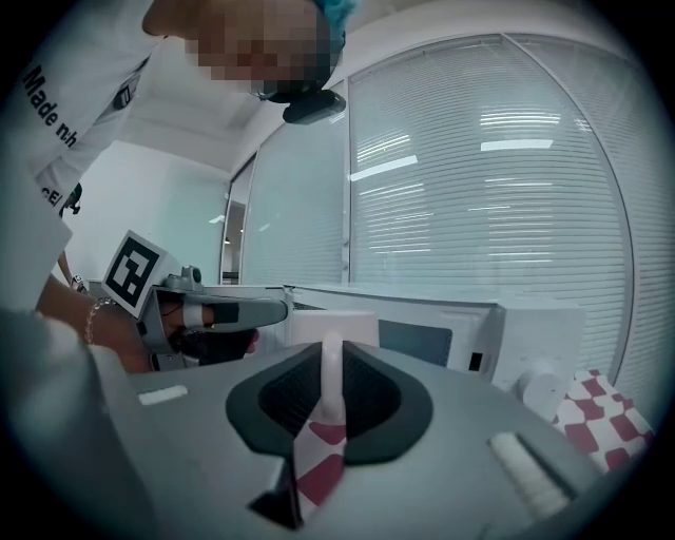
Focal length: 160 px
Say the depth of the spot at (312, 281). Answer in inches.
I'd estimate 31.1 inches.
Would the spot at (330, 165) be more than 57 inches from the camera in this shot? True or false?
False.
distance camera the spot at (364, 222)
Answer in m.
Close to 0.629 metres.
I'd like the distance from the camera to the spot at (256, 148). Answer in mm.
Close to 1585 millimetres.
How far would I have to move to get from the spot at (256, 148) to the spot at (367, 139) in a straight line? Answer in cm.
Around 171.9 centimetres.
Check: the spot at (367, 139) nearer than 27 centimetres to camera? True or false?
False.
